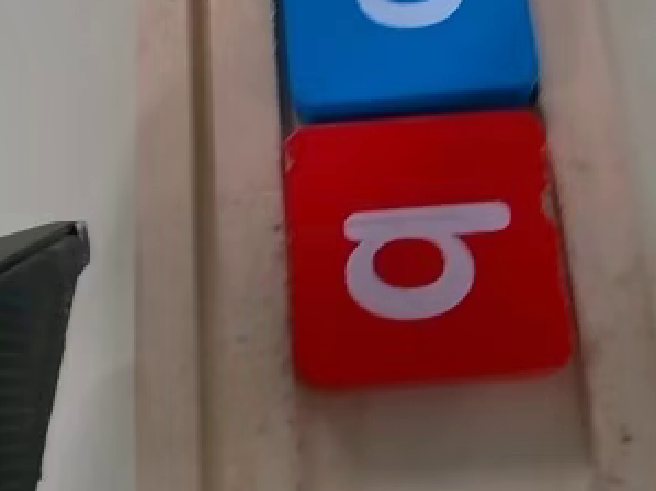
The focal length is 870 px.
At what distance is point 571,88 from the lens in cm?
10.8

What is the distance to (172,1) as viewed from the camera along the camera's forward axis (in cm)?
11.4

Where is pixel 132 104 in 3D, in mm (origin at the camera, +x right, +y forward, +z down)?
(-26, 115, -19)

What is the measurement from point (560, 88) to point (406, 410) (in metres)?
0.04

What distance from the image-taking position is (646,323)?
3.90 inches

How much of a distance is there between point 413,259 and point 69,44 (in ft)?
0.20

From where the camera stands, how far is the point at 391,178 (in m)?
0.10

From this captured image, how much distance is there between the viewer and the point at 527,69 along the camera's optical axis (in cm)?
9.8

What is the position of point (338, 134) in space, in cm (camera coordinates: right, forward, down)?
(0.1, 9.7, -1.3)

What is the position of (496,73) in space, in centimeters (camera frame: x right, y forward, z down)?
(1.9, 9.8, -2.0)

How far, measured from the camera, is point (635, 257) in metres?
0.10

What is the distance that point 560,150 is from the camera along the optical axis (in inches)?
4.15

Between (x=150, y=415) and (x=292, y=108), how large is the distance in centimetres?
4.0

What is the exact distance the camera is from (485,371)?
0.290ft

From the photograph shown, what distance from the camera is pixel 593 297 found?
0.10 m

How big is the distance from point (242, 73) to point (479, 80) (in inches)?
1.22

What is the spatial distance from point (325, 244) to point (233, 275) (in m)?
0.01
